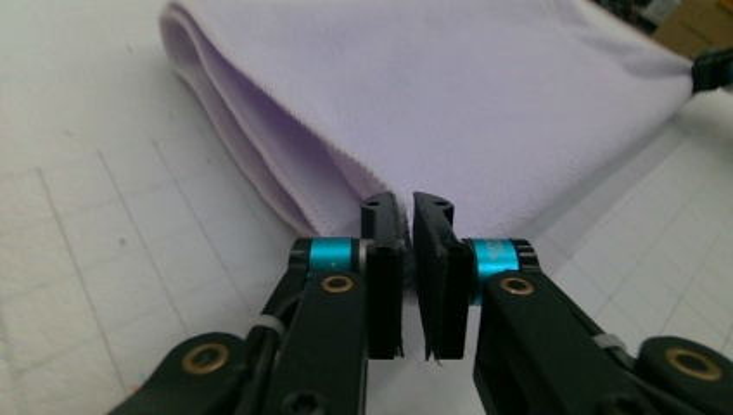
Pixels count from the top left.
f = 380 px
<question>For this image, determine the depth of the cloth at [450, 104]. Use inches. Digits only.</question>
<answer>8.4</answer>
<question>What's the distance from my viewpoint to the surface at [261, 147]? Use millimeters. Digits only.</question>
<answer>139</answer>
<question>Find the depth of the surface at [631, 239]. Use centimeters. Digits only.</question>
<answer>20.7</answer>
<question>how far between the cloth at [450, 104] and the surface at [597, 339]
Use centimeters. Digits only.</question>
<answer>17.0</answer>
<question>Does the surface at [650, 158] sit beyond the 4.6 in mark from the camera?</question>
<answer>yep</answer>
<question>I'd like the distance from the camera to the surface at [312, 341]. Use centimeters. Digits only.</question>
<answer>5.6</answer>
